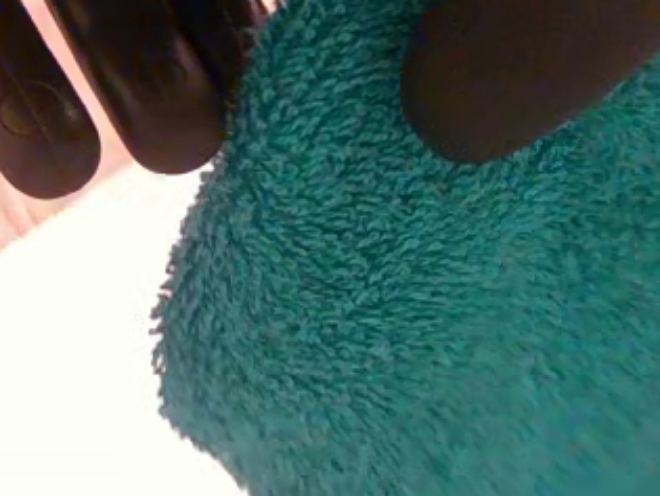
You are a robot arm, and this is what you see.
Tell me the distance from the camera to the point at column 59, row 262. [millimeters]
561 millimetres
Tell me the distance from the camera to the point at column 149, row 474. [millimeters]
320 millimetres
Tell me the distance from the camera to the point at column 51, row 381. [millimeters]
412 millimetres
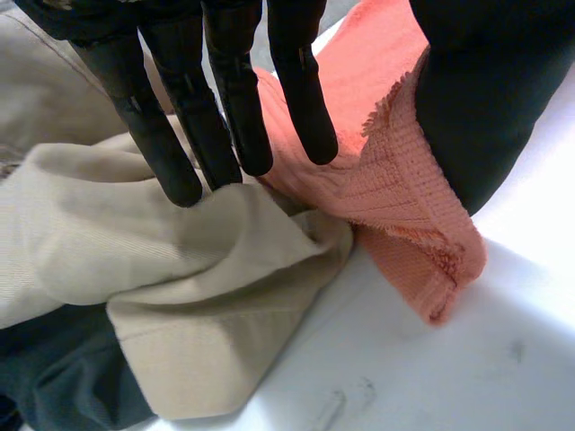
Tell me the distance from the camera to the point at column 107, row 100. [millimeters]
223 millimetres
Tell me the distance from the camera to the point at column 50, row 48. [millimeters]
194 millimetres
Tell me the distance from the camera to the point at column 17, row 163. [millimeters]
204 millimetres
